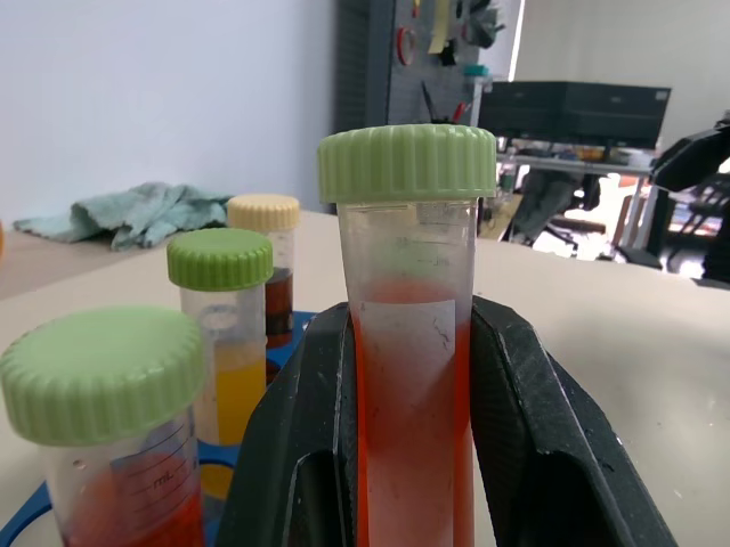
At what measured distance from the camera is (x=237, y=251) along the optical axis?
144mm

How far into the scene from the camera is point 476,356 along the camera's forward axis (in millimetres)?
83

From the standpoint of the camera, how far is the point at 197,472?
0.107 m

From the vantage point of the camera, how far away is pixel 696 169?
25.2 centimetres

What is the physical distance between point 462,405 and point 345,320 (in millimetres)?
28

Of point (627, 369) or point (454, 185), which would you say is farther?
point (627, 369)

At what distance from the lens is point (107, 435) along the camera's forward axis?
0.082 meters

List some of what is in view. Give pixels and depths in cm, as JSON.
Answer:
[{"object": "red test tube", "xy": [410, 342], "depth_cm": 8.2}]

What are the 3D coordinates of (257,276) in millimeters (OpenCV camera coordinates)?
(-35, 0, 148)

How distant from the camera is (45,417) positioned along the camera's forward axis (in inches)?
3.08

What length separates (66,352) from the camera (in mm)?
84

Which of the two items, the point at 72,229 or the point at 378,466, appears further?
the point at 72,229

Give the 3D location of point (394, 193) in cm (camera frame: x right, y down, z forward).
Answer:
(0.5, -1.4, 7.5)

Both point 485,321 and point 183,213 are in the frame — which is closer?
point 485,321

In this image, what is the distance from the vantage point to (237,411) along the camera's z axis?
0.549 feet

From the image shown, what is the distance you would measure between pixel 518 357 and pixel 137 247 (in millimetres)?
544

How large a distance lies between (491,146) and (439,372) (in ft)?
0.138
